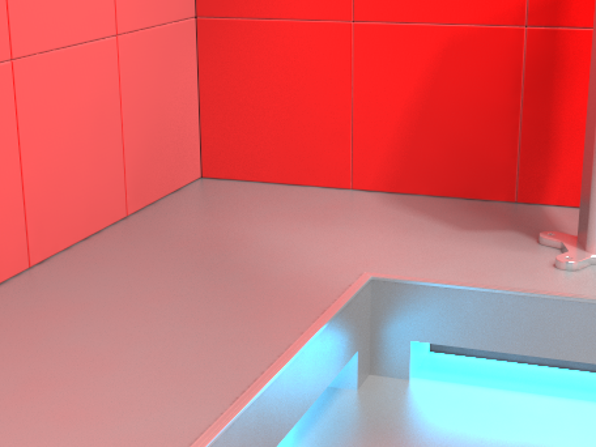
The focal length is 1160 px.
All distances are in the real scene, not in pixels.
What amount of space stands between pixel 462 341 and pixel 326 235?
54 cm

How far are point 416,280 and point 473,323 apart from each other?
0.54 ft

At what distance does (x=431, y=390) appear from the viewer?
270 cm

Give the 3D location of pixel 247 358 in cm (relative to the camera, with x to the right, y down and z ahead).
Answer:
(-10, 26, 224)

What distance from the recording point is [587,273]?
274 cm

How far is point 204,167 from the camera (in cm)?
369

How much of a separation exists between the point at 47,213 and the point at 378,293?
0.84 meters

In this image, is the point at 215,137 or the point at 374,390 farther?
the point at 215,137

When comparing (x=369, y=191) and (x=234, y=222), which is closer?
(x=234, y=222)

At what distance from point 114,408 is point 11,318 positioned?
55cm

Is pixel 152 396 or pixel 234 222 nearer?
pixel 152 396

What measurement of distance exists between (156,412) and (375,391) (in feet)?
2.68

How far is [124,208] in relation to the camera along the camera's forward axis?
3.24 meters

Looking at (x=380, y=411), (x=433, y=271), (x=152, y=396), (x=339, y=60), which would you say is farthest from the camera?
(x=339, y=60)

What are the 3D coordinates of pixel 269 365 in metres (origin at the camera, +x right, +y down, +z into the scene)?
(-0.05, 0.27, 2.21)

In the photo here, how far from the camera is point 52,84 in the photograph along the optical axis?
2.84 metres

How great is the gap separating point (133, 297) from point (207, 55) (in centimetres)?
121

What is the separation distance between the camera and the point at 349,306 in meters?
2.58

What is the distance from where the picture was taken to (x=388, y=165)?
11.4 ft

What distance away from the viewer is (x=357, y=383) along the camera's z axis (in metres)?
2.70

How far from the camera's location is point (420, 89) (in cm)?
339

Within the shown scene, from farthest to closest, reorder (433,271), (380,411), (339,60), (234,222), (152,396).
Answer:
(339,60) > (234,222) > (433,271) > (380,411) > (152,396)

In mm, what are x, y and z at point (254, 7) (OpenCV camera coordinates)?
(-131, -642, 3500)
